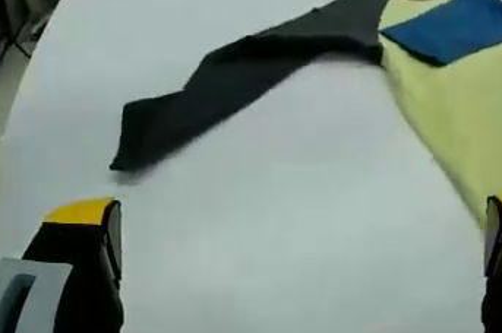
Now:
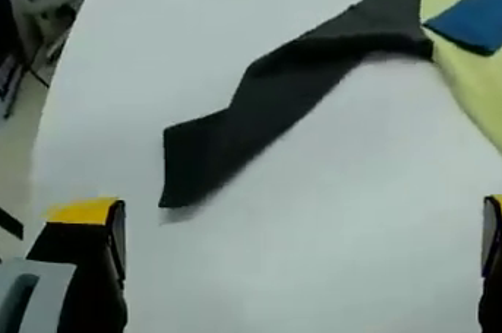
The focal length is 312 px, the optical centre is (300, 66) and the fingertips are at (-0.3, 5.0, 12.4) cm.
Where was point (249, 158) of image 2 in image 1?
[194, 136]
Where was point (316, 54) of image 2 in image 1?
[273, 49]
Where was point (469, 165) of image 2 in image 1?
[405, 171]
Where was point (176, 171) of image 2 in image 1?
[128, 141]
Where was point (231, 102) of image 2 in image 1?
[186, 85]
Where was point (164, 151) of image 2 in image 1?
[122, 124]
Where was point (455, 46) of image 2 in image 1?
[408, 54]
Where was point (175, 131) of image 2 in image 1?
[134, 106]
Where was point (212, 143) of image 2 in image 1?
[160, 118]
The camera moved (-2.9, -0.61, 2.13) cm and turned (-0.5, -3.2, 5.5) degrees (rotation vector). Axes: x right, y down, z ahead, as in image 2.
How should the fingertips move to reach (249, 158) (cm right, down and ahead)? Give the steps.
Match in image 1: (194, 136)
Lens distortion: too large to triangulate
Depth: about 22.9 cm
Right of the camera: about -3.9 cm
Down from the camera: about 7.1 cm
Offset = (right, down, depth) - fingertips = (-3.9, 7.1, 22.9) - (-0.3, 5.0, 12.4) = (-3.6, 2.1, 10.5) cm
Between the fingers? no
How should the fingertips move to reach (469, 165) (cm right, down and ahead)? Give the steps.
Match in image 1: (405, 171)
Lens distortion: too large to triangulate
Depth: about 20.4 cm
Right of the camera: about 12.9 cm
Down from the camera: about 7.6 cm
Offset = (right, down, depth) - fingertips = (12.9, 7.6, 20.4) - (-0.3, 5.0, 12.4) = (13.2, 2.6, 8.0) cm
Between the fingers? no
